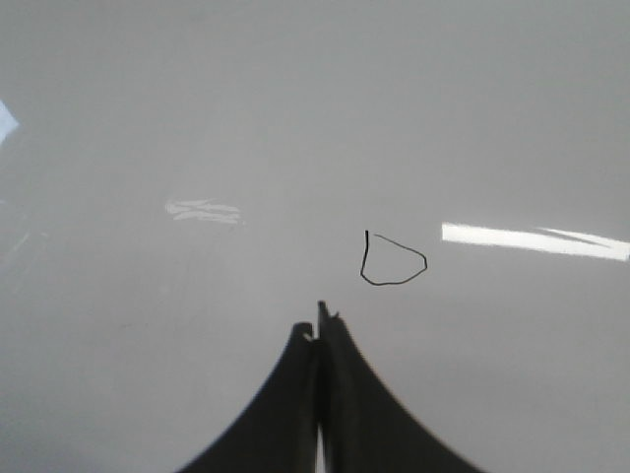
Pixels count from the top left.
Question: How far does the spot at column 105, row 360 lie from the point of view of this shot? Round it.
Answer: about 0.46 m

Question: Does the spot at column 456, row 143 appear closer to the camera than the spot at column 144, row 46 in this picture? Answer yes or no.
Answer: yes

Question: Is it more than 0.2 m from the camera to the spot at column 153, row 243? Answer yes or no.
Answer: yes

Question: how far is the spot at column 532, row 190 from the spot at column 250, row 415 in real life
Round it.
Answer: about 0.34 m

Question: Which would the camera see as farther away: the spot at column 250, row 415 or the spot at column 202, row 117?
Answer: the spot at column 202, row 117

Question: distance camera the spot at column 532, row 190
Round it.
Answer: about 0.36 m

